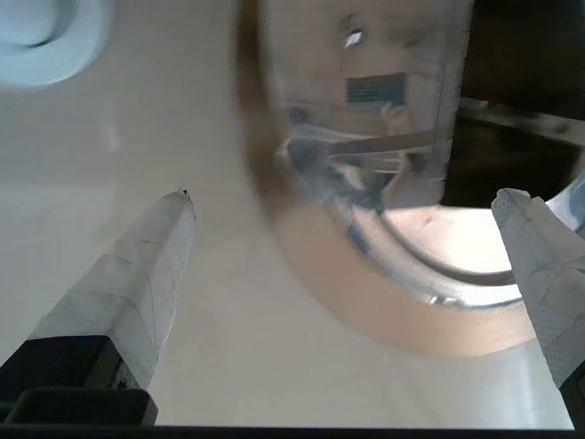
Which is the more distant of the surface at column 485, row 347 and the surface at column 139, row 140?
surface at column 485, row 347
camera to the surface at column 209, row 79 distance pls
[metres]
0.162
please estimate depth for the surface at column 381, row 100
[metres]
0.180
